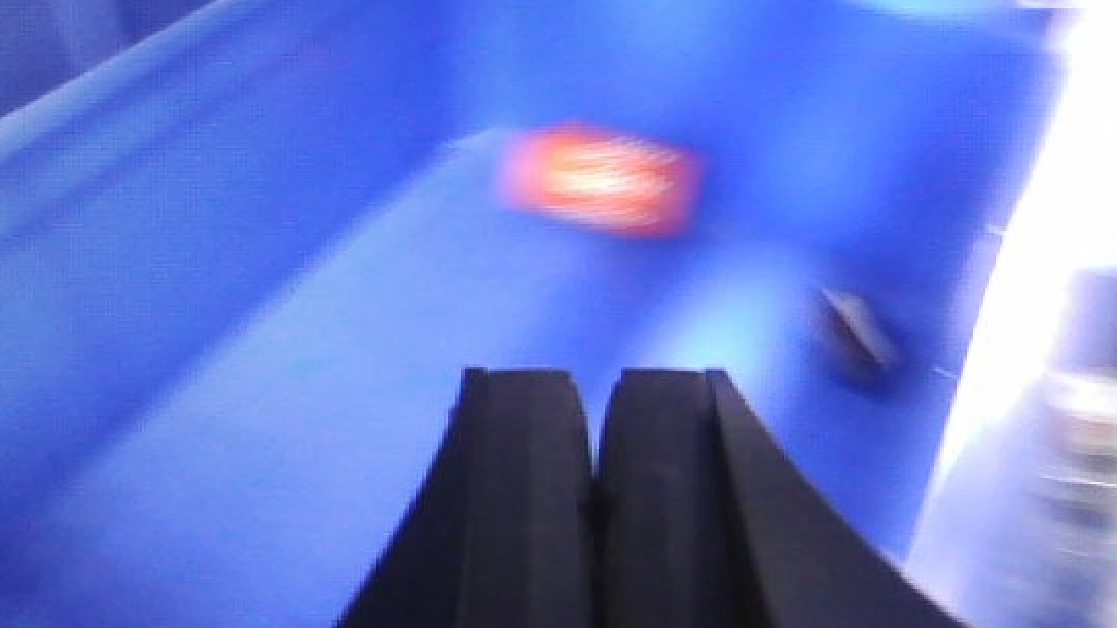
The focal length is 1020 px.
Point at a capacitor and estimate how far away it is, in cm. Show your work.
Pixel: (599, 180)
Edges: (588, 227), (612, 133)
Span in the image = sqrt((612 - 588)^2 + (227 - 133)^2) = 97 px
Physical span: about 5.3 cm
Depth = focal length * physical span / span in the image = 1020 * 5.3 / 97 = 55.7 cm
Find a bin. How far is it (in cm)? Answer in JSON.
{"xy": [204, 223], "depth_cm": 43.3}
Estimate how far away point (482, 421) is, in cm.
9.8
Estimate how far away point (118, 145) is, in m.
0.376
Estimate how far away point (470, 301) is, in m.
0.516
